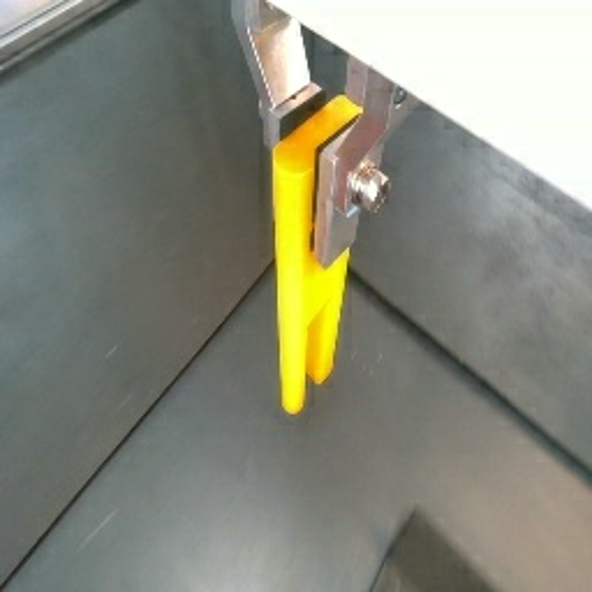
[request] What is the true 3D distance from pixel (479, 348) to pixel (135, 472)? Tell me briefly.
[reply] My estimate is 311 mm.
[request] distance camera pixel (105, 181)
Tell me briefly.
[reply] 287 mm, roughly.
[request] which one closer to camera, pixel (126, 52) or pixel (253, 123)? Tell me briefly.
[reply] That would be pixel (126, 52).
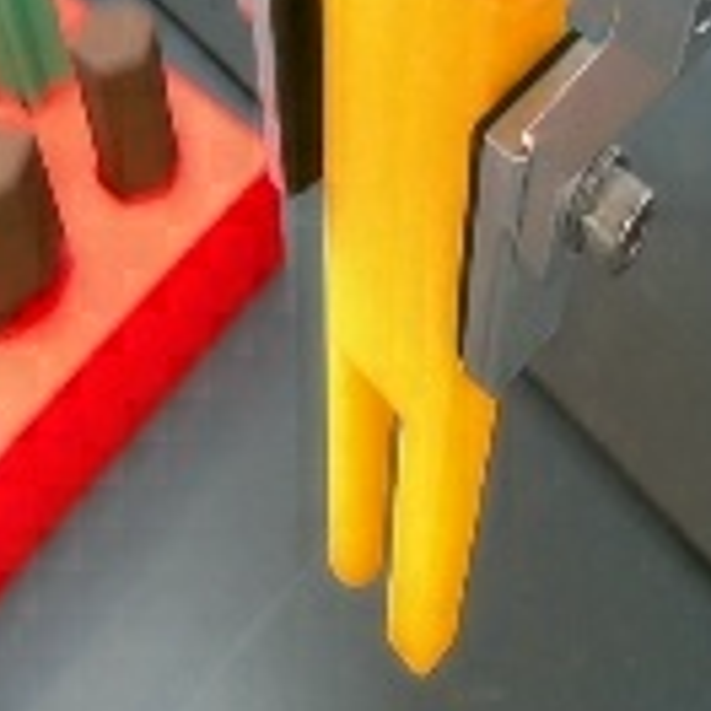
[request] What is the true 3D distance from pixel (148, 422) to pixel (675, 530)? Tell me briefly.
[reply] My estimate is 221 mm.
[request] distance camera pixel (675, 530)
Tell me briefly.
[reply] 334 mm, roughly.
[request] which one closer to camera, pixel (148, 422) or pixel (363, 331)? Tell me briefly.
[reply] That would be pixel (363, 331).
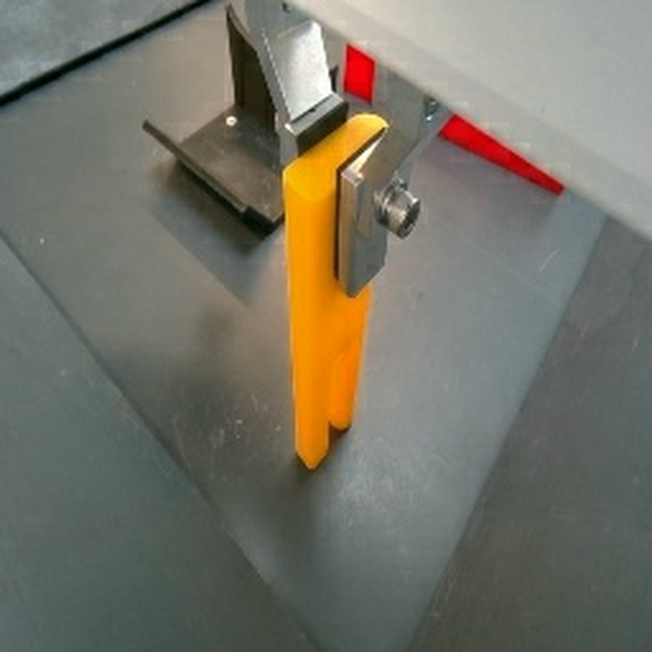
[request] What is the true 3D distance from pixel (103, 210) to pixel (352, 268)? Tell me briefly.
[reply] My estimate is 280 mm.
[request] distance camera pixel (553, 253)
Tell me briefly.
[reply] 326 mm, roughly.
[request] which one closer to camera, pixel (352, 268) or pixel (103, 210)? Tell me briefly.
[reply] That would be pixel (352, 268).
